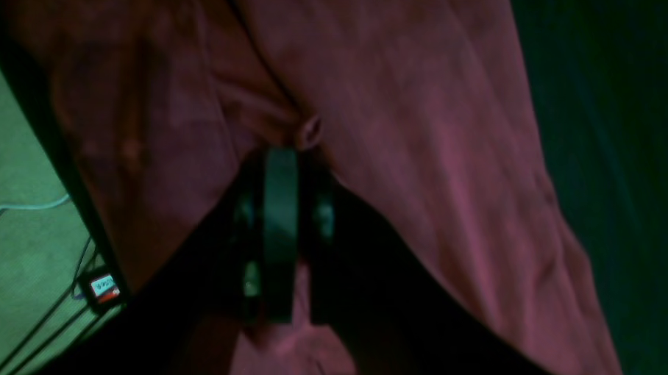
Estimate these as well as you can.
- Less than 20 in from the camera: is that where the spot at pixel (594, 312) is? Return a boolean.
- true
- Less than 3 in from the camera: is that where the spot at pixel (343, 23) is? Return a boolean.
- false
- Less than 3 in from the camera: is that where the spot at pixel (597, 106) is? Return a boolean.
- false
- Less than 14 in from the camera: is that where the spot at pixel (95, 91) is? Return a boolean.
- true
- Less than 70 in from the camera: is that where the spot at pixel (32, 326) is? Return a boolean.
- true
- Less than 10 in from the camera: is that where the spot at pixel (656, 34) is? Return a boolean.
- true
